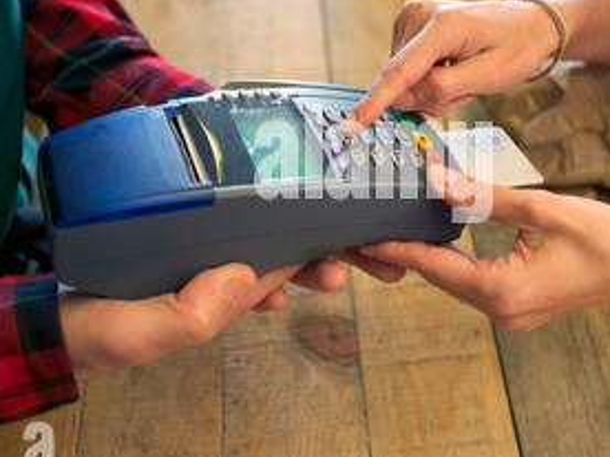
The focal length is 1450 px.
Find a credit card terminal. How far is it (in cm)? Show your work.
Position in the image: (235, 184)
Endpoints: (45, 206), (451, 162)
Size in pixels = √((451 - 45)² + (206 - 162)²) = 408 px
Physical size ≈ 18.8 cm
Distance from the camera = focal length × physical size / size in pixels = 1450 × 18.8 / 408 = 66.8 cm
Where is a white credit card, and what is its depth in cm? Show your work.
Position in the image: (491, 155)
Endpoints: (443, 131), (540, 184)
Size in pixels = √((540 - 443)² + (184 - 131)²) = 111 px
Physical size ≈ 5.6 cm
Distance from the camera = focal length × physical size / size in pixels = 1450 × 5.6 / 111 = 73.2 cm
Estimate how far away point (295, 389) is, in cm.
79.2
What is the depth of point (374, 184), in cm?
68.2
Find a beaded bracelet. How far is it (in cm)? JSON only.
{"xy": [558, 27], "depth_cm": 80.9}
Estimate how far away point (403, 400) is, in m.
0.787
